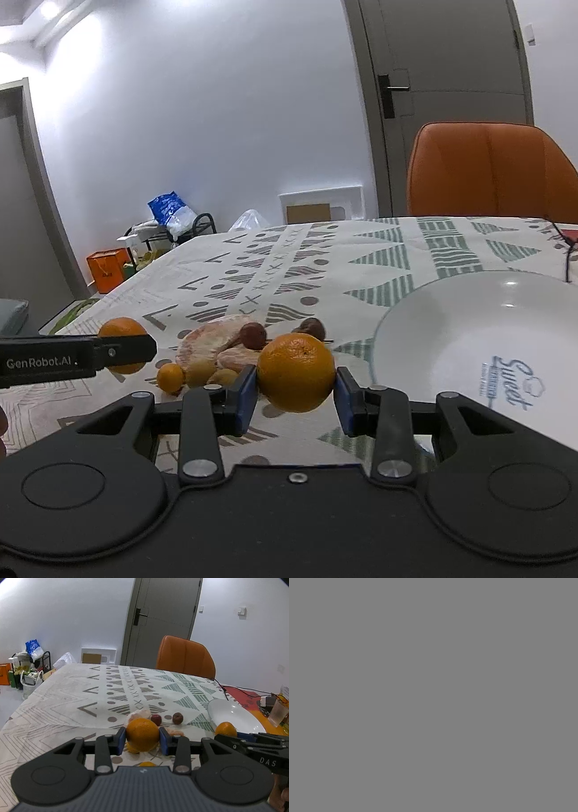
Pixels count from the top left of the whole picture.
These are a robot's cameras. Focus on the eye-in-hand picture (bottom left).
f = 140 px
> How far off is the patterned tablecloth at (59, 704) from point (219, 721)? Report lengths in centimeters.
About 40.1 centimetres
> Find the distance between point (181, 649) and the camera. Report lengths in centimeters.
About 82.4 centimetres
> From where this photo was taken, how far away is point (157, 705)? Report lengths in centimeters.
About 33.1 centimetres
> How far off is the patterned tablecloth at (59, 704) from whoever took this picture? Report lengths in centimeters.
About 26.0 centimetres
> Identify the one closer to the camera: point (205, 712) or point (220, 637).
Point (205, 712)
